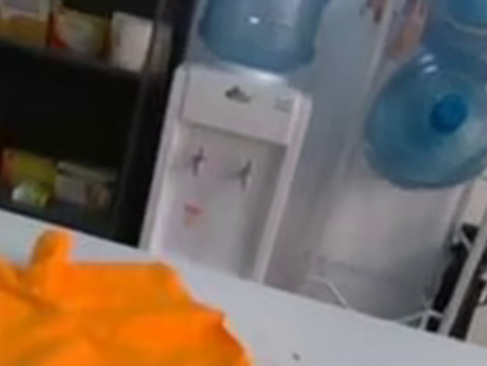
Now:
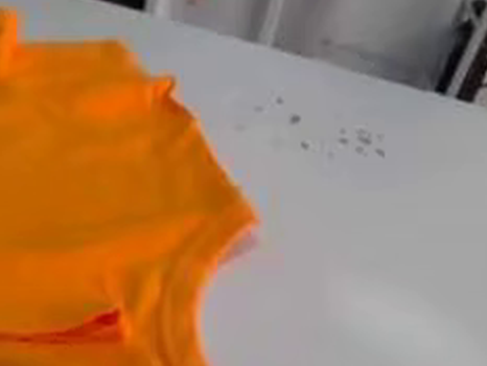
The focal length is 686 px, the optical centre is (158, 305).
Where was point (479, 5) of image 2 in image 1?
[469, 230]
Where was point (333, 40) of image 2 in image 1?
[327, 258]
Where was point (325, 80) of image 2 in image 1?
[343, 328]
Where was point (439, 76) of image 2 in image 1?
[435, 294]
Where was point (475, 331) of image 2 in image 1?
out of view
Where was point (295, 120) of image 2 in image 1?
out of view
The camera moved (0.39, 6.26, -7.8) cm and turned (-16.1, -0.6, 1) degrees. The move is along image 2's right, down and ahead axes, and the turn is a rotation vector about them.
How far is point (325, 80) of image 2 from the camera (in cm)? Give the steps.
In image 1: (343, 328)
Lens distortion: small
With the camera's turn undone = (343, 328) rotated by (16.1, 0.6, -1) degrees = (355, 128)
Shift in y = 128 - 80 = 48 px
Pixels from centre = 128 - 305 = -177 px
Depth = (focal length * move down - pixels from centre * move ahead) / shift = (686 * 6.26 - (-177) * (-7.8)) / 48 = (4294.36 - 1380.6) / 48 = 2913.76 / 48 = 60.7 cm
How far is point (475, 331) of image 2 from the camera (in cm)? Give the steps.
In image 1: out of view, so can't triangulate
Depth ~ 36.4 cm
